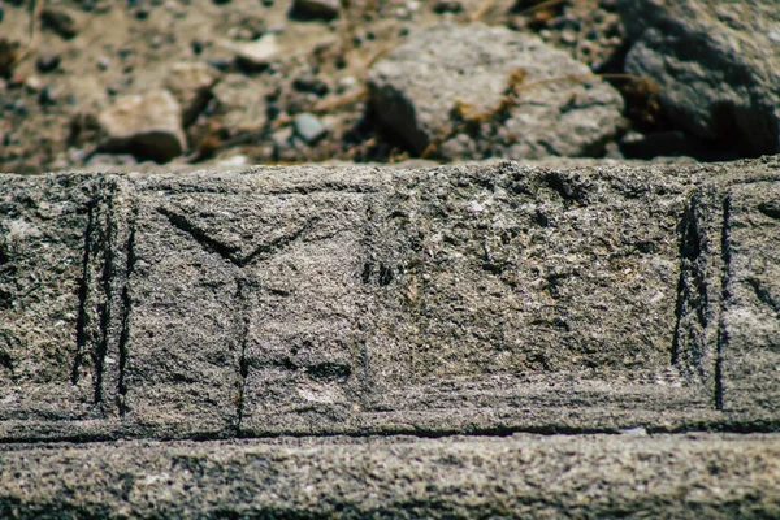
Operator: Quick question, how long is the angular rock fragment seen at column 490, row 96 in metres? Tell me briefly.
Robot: About 0.26 m.
